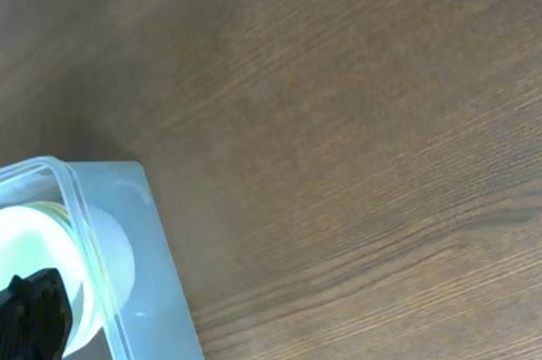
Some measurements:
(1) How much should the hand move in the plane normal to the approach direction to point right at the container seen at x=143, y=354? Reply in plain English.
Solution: The in-plane displacement from the gripper axis to the container seen at x=143, y=354 amounts to 111 mm left and 214 mm down.
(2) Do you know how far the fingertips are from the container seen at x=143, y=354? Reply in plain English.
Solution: Distance from the claw tips to the container seen at x=143, y=354 is estimated at 291 mm.
